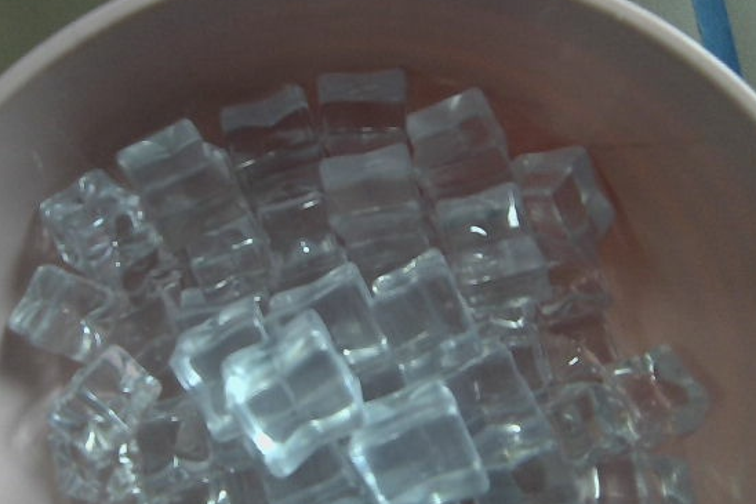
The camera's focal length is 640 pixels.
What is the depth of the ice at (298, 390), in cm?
14.7
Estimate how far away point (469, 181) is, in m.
0.16
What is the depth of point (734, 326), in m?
0.14
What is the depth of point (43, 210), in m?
0.15
